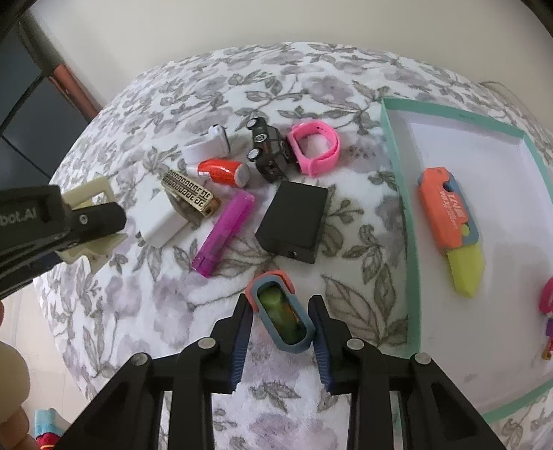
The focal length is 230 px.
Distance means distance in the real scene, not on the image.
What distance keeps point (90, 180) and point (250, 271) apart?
37.2 centimetres

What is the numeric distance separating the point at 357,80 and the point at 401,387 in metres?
0.333

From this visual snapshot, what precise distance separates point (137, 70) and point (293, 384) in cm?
103.6

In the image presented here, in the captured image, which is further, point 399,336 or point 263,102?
point 263,102

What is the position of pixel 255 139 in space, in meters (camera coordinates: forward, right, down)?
(0.192, -0.019, -0.076)

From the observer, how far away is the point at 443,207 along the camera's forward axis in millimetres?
135

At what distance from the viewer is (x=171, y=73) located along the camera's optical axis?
1.438ft

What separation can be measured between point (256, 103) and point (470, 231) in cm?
27.8

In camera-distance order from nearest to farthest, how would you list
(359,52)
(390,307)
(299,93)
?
(390,307), (299,93), (359,52)

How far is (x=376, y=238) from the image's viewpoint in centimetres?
16.3

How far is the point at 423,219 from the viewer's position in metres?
0.157

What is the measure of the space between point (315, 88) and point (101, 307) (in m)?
0.376

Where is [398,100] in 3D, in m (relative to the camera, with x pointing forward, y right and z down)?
(0.186, 0.125, -0.132)

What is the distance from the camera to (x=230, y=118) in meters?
0.267

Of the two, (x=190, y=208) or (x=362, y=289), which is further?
(x=190, y=208)

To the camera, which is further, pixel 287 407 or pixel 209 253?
pixel 209 253

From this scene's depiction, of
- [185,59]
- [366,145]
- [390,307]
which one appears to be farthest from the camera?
[185,59]

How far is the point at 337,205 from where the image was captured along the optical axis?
0.596 ft

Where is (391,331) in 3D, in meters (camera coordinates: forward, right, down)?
(0.131, 0.080, 0.072)

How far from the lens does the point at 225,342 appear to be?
3.07 inches

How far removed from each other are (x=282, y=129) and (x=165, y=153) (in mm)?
155

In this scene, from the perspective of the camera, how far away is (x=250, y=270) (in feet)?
0.567

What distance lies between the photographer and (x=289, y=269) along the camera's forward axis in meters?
0.167
